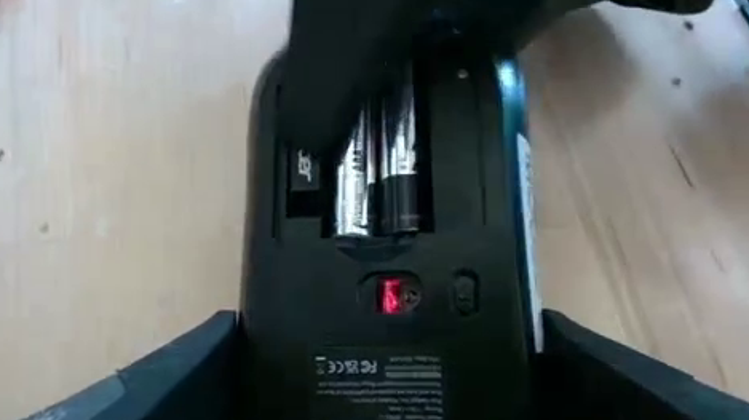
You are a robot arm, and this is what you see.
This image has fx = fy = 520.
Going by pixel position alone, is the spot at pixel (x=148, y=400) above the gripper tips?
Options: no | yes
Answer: no
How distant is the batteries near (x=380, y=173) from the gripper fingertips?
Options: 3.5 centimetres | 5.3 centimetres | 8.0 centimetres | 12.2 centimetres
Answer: 3.5 centimetres
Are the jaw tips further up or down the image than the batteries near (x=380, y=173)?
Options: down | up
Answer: down
